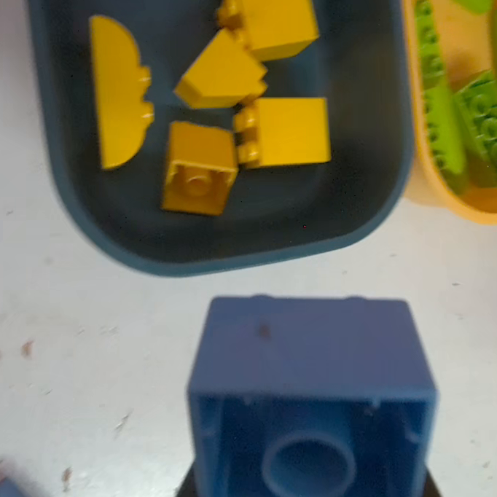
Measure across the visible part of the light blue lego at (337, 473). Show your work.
Actual size ≈ 3.0 cm
Opposite edges: (195, 473), (425, 473)
Size in the image = 425 − 195 = 230 px
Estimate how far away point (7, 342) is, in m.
0.23
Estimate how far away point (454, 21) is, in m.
0.33
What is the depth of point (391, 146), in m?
0.24
